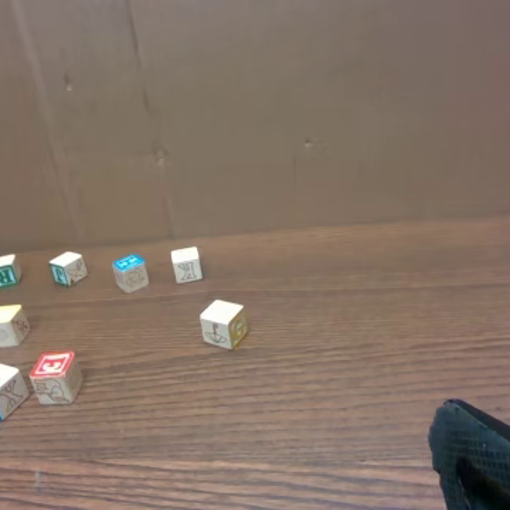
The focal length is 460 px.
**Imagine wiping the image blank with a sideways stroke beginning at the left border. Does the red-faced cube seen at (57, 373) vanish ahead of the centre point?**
Yes

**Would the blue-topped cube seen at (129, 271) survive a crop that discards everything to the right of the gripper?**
Yes

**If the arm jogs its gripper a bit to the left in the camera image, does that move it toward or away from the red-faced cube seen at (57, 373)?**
Toward

